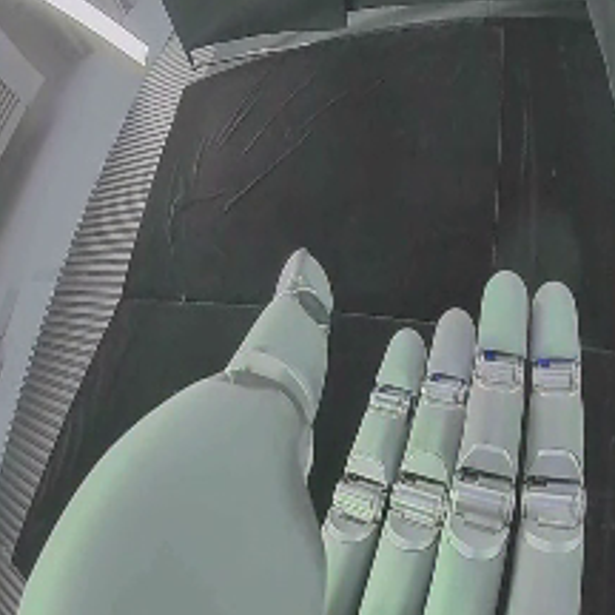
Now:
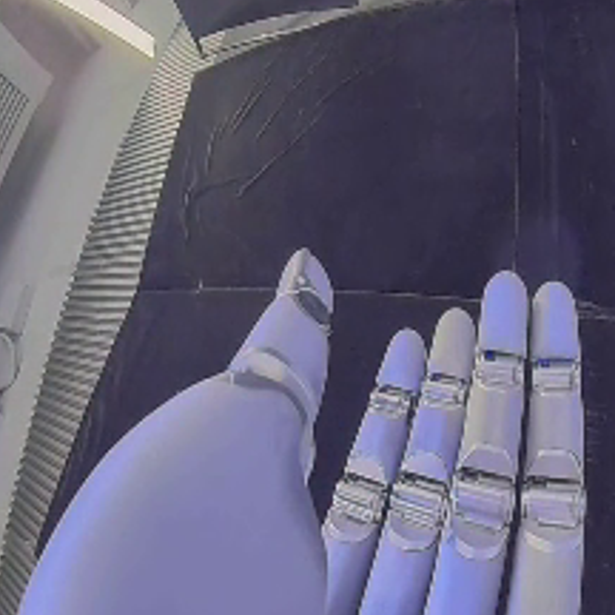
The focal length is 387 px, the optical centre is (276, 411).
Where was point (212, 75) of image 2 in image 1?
[202, 88]
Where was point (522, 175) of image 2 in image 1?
[502, 203]
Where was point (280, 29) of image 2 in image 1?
[270, 47]
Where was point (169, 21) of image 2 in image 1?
[161, 31]
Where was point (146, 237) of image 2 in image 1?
[131, 246]
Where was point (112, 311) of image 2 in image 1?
[95, 319]
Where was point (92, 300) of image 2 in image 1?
[75, 306]
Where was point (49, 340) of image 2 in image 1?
[32, 344]
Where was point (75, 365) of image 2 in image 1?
[56, 371]
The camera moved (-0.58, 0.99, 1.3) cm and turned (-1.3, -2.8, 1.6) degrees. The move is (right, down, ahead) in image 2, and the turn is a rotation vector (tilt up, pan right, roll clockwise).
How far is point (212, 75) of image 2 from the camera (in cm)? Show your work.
In image 1: (202, 88)
Lens distortion: too large to triangulate
Estimated depth ≈ 120.0 cm
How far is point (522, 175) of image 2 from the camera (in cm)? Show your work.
In image 1: (502, 203)
Lens distortion: too large to triangulate
Estimated depth ≈ 61.0 cm
